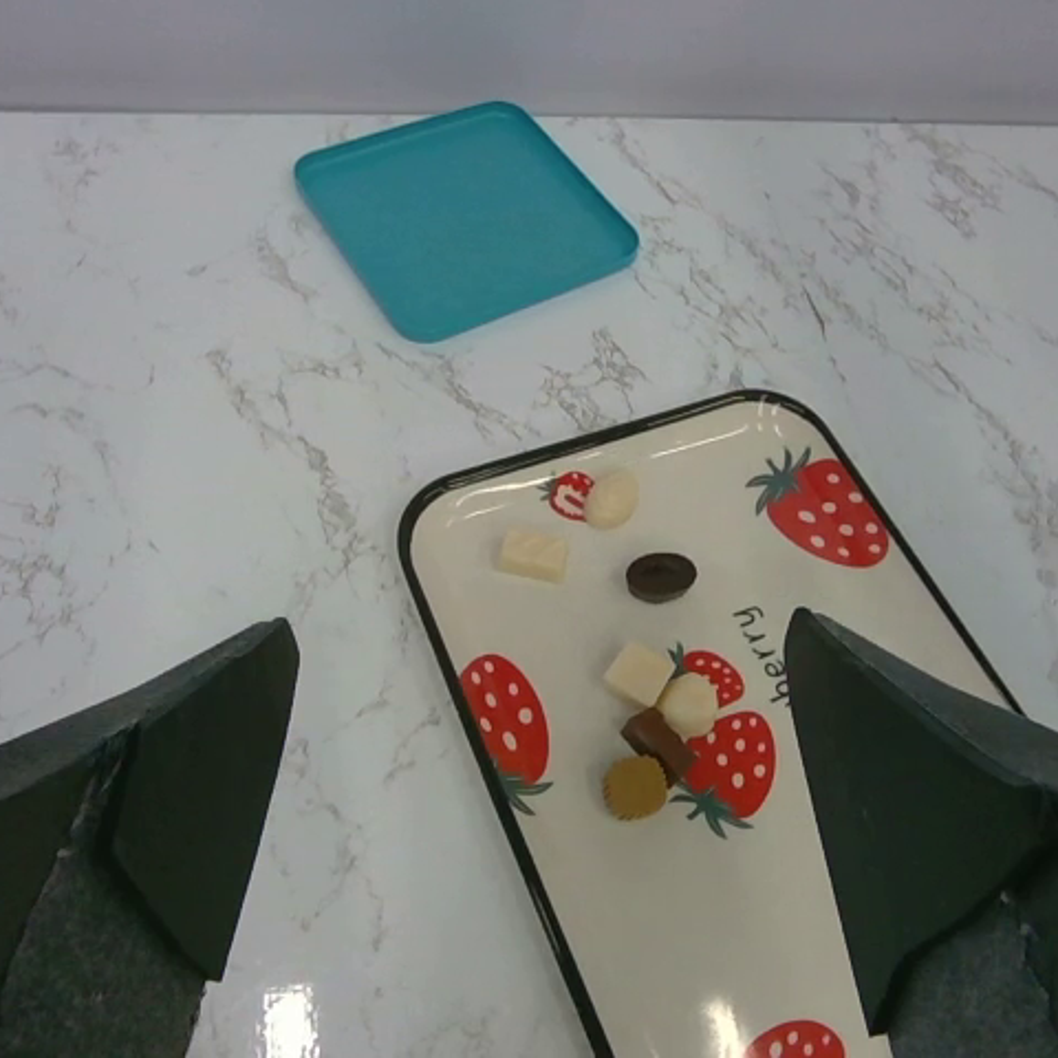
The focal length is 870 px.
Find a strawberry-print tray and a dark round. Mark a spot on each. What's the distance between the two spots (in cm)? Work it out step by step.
Strawberry-print tray: at (693, 924), depth ≈ 38.2 cm
Dark round: at (657, 578), depth ≈ 44.8 cm
Gap across the image ≈ 15.1 cm
Depth gap = 44.8 - 38.2 = 6.6 cm
Total distance = sqrt(gap across the image^2 + depth gap^2) = sqrt(15.1^2 + 6.6^2) = 16.5 cm
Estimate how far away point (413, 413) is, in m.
0.508
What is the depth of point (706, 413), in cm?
52.1
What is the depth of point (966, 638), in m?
0.458
